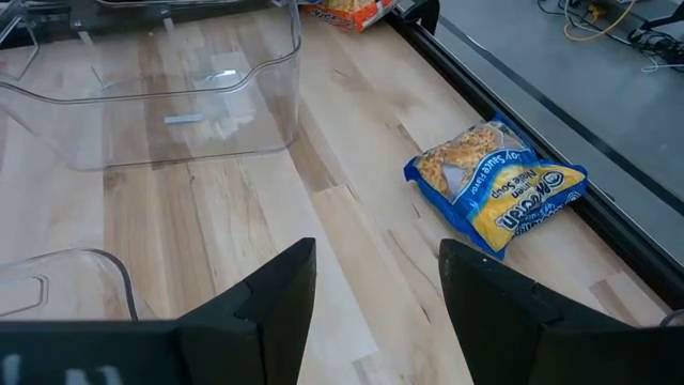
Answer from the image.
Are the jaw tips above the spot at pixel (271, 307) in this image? yes
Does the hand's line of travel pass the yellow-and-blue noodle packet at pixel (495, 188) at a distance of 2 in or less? no
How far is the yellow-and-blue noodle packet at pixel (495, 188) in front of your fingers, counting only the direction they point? 19.0 cm
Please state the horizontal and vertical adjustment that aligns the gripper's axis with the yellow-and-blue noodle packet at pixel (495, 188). 11.9 cm to the right; 4.8 cm down
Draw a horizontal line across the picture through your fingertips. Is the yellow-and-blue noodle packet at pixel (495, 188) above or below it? above
